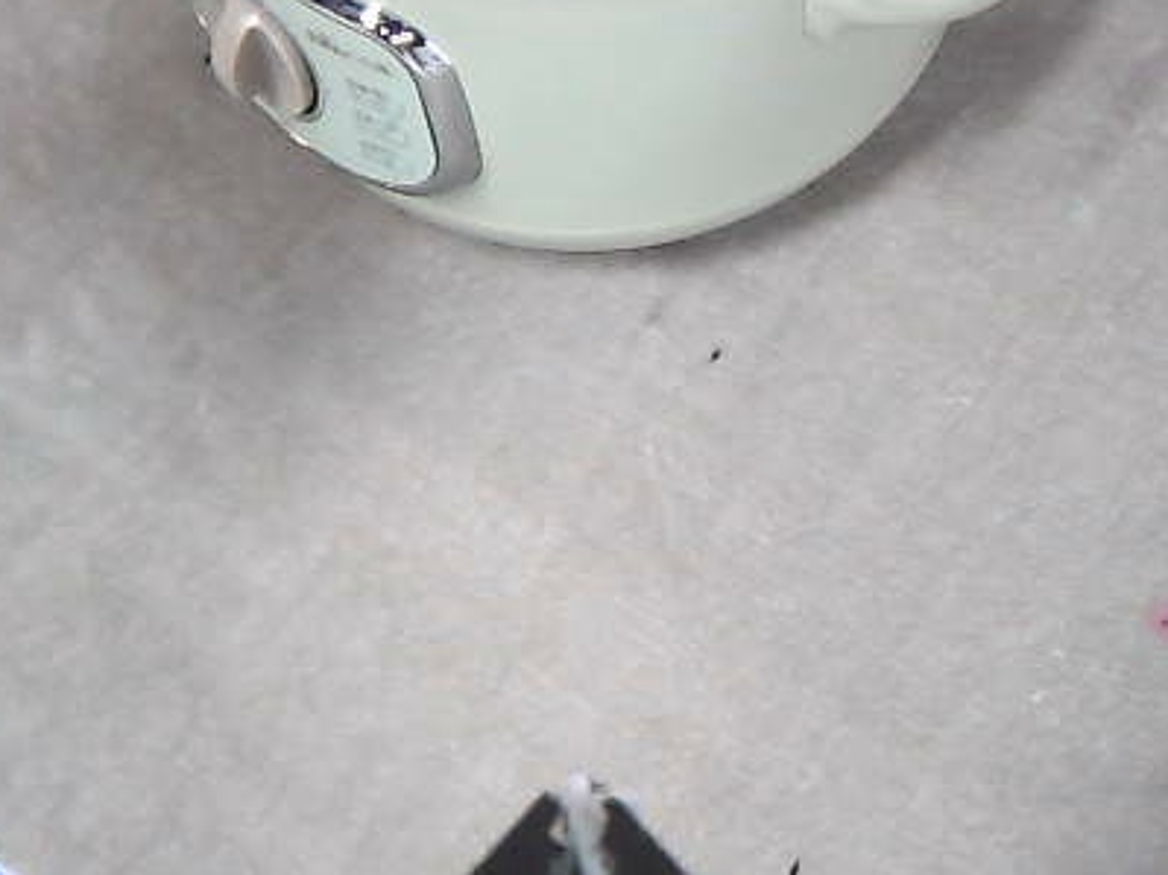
How far does the camera sit from the round knob (centimeters)? Round it.
=> About 37 centimeters.
How long is the round knob, measured along its longest visible side (centimeters)? Round it.
=> About 4 centimeters.
